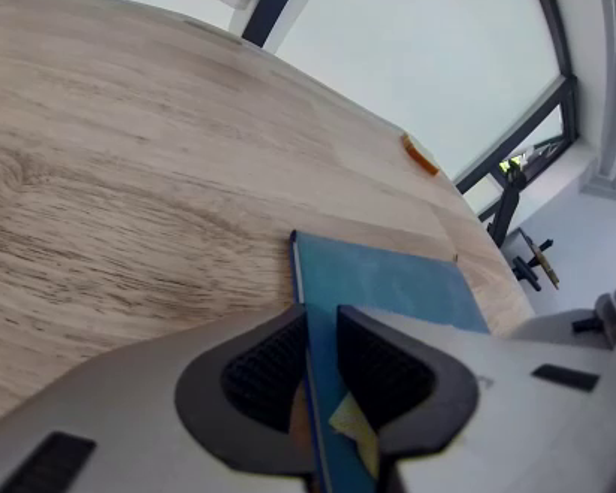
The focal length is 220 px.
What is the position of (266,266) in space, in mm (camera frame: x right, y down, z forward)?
(-23, 11, 127)

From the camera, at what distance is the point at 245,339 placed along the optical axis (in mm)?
80

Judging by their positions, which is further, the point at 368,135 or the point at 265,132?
the point at 368,135

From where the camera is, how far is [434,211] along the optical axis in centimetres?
32.6

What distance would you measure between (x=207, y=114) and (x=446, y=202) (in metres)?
0.442

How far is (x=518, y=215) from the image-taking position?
172.3cm

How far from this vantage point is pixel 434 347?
72 millimetres

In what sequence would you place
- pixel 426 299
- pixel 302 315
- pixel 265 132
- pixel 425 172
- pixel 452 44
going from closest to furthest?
1. pixel 302 315
2. pixel 426 299
3. pixel 265 132
4. pixel 425 172
5. pixel 452 44

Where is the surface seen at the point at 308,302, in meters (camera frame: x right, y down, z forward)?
(0.000, 0.031, 0.126)

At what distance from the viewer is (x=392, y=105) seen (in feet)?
2.891

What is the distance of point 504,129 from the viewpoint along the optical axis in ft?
3.578

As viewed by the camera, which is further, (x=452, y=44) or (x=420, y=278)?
(x=452, y=44)

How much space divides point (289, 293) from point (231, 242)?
42 mm

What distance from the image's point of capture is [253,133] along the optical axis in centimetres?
18.2

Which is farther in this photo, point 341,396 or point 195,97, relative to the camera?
point 195,97

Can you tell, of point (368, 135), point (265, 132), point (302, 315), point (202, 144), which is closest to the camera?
point (302, 315)

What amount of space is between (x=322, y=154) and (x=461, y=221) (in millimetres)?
335

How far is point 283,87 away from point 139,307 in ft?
1.089

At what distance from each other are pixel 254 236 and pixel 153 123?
0.112 metres

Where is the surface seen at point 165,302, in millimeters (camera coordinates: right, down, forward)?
(-61, 26, 90)

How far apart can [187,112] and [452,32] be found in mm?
1139

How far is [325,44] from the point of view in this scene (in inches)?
24.18

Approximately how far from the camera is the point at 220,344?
0.075 meters
